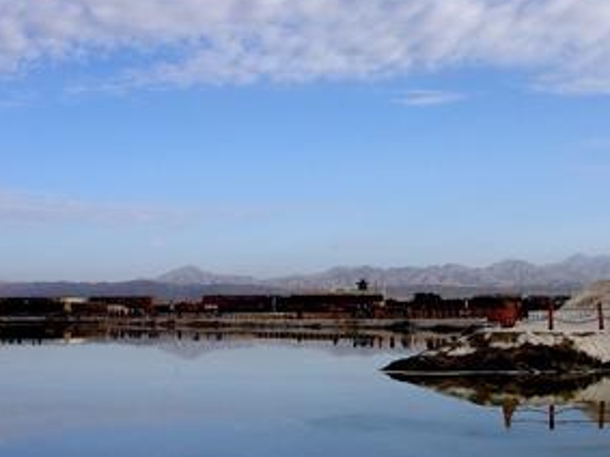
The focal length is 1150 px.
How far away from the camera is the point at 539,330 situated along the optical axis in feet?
99.7

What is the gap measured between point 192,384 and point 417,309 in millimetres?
35589

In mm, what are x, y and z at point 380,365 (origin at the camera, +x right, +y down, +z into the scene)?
(2169, 3931, 33005)

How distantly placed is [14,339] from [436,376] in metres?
29.7

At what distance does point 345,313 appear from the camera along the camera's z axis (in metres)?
65.1

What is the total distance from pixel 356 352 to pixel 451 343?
8858 millimetres

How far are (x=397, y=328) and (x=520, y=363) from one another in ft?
86.5

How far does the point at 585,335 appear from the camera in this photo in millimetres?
29564

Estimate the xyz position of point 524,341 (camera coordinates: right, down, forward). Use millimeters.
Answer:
(5651, 2927, 29246)

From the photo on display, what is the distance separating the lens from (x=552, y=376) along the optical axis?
28.0m

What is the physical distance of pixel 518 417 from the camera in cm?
2088

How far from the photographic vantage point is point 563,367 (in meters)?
28.5

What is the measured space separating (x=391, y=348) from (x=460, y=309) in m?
21.0

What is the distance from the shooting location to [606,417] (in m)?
20.3

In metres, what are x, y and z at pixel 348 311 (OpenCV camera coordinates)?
(2.48, 4.74, 65.83)

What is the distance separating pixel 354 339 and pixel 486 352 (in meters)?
18.5

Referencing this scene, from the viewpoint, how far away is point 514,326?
32.0 metres

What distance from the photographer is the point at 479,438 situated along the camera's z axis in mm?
18245
